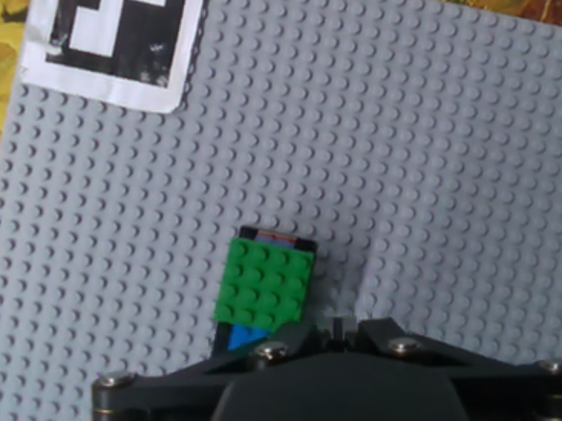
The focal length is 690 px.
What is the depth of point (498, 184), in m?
0.29
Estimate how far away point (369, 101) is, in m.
0.29
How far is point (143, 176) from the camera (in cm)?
28.7
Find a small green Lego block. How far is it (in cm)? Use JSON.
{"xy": [270, 270], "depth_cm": 26.4}
